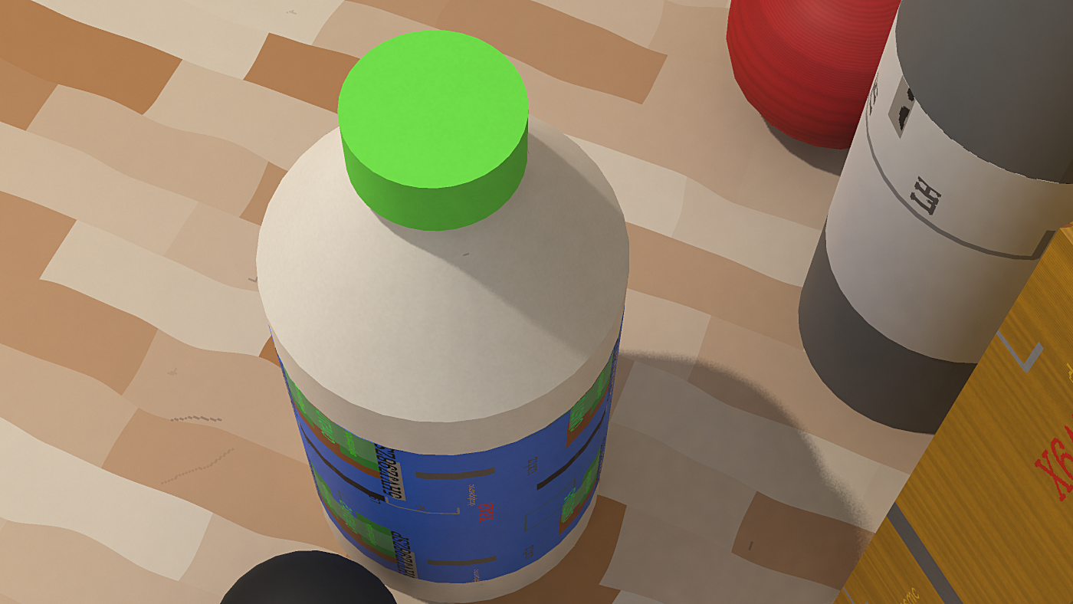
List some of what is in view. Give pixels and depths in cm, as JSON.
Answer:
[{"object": "bottle", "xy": [447, 320], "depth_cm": 26.8}]

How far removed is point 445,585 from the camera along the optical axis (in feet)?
1.176

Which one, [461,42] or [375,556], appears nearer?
[461,42]

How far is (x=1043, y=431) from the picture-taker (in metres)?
0.243

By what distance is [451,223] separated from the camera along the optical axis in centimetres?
25.5

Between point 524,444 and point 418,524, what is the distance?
0.135ft

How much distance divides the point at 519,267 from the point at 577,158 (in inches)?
1.35

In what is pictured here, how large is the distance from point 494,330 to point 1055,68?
0.103 metres

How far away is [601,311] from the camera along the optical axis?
11.17 inches

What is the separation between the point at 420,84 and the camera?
254 mm

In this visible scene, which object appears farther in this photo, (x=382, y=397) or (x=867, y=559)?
(x=867, y=559)

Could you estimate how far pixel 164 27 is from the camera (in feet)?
1.459

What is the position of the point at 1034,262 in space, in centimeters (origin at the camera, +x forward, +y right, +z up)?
(31.6, 9.8, 0.8)

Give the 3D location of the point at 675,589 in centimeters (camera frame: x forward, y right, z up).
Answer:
(37.2, 3.2, -6.7)

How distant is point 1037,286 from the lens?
0.227 metres

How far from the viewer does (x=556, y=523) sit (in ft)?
1.137

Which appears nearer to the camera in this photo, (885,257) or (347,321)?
(347,321)
